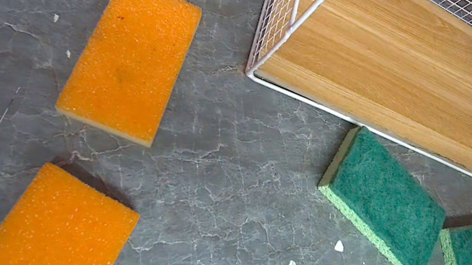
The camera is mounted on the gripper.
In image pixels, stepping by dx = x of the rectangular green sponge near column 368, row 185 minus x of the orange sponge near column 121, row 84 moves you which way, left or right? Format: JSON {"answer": "right"}
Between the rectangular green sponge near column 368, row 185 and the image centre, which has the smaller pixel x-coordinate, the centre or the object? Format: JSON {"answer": "the centre"}
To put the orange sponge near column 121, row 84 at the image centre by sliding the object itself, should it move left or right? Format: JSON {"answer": "right"}
